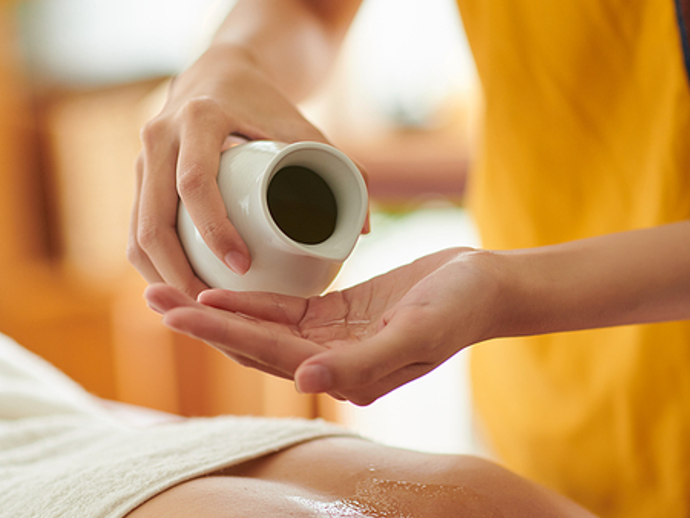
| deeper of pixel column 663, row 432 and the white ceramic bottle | pixel column 663, row 432 |
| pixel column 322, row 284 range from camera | 674 mm |
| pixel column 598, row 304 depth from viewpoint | 658 mm |
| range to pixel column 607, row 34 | 776 mm |
